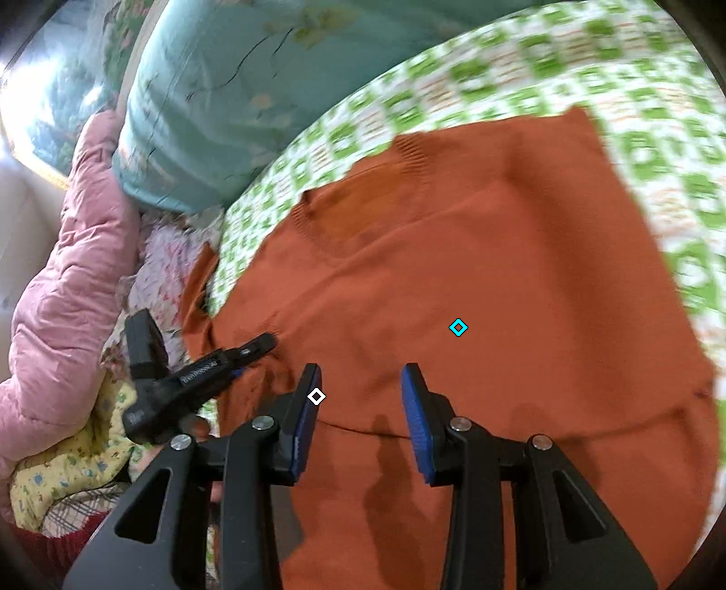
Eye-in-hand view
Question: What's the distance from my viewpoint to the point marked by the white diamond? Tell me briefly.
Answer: Somewhere near 102 mm.

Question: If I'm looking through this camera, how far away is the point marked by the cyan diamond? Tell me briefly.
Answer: About 173 mm from the camera.

